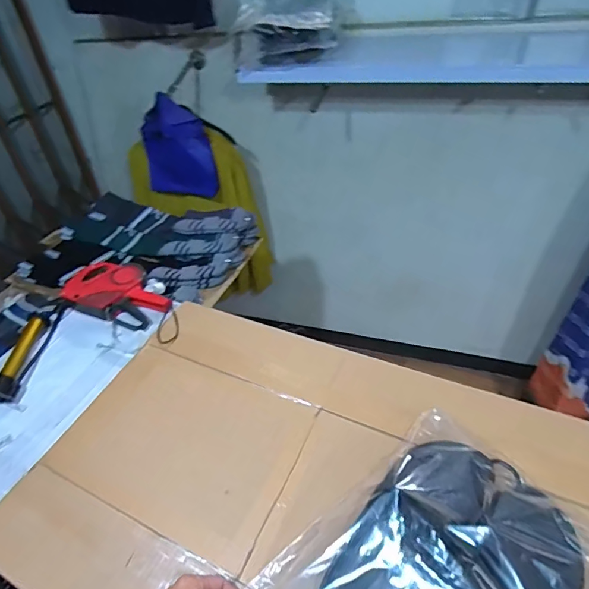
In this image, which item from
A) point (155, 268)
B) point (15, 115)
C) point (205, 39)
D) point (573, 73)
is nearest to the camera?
point (155, 268)

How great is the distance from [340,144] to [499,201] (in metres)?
0.62

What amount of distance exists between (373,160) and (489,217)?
1.578 feet

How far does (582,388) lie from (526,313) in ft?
1.15

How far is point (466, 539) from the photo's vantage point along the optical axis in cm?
46.5

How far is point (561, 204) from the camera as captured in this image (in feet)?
4.98

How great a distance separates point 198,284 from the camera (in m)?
1.11

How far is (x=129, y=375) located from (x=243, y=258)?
0.51 metres

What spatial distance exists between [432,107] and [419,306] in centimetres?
77.9

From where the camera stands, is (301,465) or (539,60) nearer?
(301,465)

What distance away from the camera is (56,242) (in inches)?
51.30

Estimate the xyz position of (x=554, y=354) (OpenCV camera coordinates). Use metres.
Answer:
(0.845, 0.195, 1.463)

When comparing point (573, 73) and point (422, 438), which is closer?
point (422, 438)

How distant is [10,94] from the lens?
1824 mm

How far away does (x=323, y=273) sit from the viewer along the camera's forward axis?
1.95 m

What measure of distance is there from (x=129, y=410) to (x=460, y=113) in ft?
4.68

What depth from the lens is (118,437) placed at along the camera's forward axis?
26.94 inches

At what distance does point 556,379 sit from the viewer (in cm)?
151.0

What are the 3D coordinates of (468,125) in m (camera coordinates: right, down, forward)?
(0.605, -0.587, 1.554)

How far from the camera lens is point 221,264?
113.6 centimetres

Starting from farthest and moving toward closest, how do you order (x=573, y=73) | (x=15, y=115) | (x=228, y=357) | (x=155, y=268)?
1. (x=15, y=115)
2. (x=573, y=73)
3. (x=155, y=268)
4. (x=228, y=357)

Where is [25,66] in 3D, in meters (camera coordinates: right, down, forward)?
(-1.166, -0.988, 1.880)
